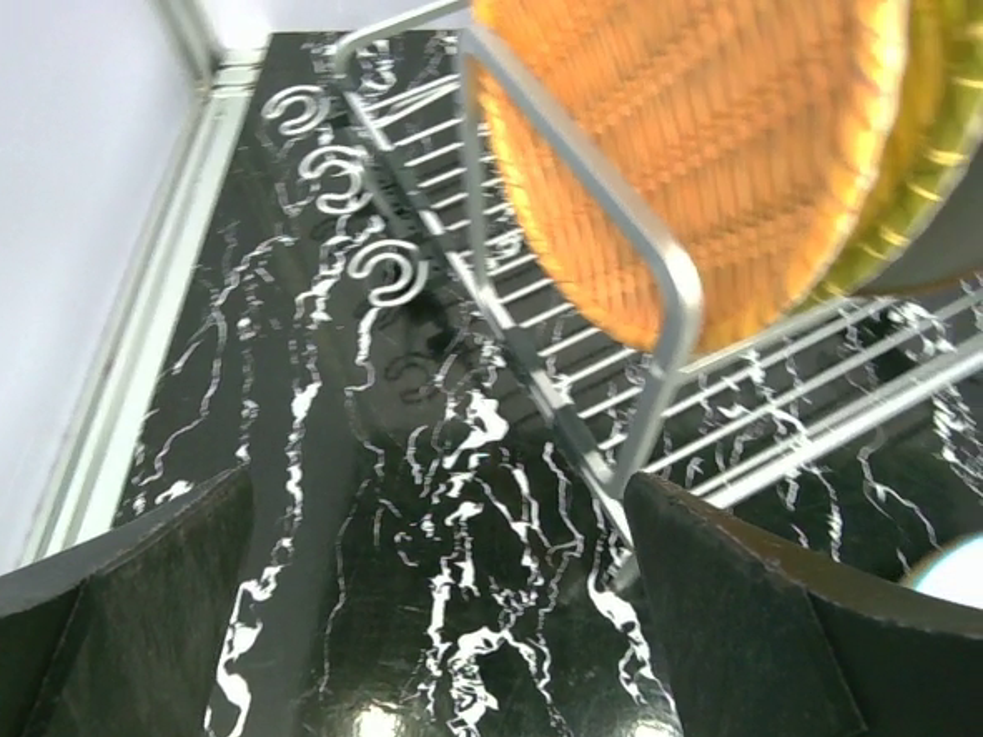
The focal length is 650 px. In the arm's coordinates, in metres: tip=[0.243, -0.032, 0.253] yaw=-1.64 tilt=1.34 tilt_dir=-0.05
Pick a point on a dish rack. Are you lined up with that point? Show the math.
Dish rack: at (611, 400)
Where the gripper would land if it went straight down: (480, 638)
Error right in the image ≈ 0.088 m
Error up in the image ≈ 0.148 m
Image right, in the arm's axes = (cos(yaw), sin(yaw)) = (cos(-1.64), sin(-1.64)) = (-0.069, -0.998)
Image up, in the arm's axes = (-sin(yaw), cos(yaw)) = (0.998, -0.069)
Move = error right × image right + error up × image up = 0.088 × (-0.069, -0.998) + 0.148 × (0.998, -0.069) = (0.142, -0.098) m
Goal = tip + move = (0.243, -0.032) + (0.142, -0.098) = (0.385, -0.130) m
Length of the move = √(0.142² + (-0.098)²) = 0.173 m
Lined up (within 0.02 m)? 0.173 ≥ 0.02, so no
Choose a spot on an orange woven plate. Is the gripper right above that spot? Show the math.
Orange woven plate: at (744, 112)
Where the gripper would land if it went straight down: (480, 638)
Error right in the image ≈ 0.073 m
Error up in the image ≈ 0.082 m
Image right, in the arm's axes = (cos(yaw), sin(yaw)) = (cos(-1.64), sin(-1.64)) = (-0.069, -0.998)
Image up, in the arm's axes = (-sin(yaw), cos(yaw)) = (0.998, -0.069)
Move = error right × image right + error up × image up = 0.073 × (-0.069, -0.998) + 0.082 × (0.998, -0.069) = (0.077, -0.079) m
Goal = tip + move = (0.243, -0.032) + (0.077, -0.079) = (0.320, -0.111) m
Length of the move = √(0.077² + (-0.079)²) = 0.110 m
Lined up (within 0.02 m)? 0.110 ≥ 0.02, so no
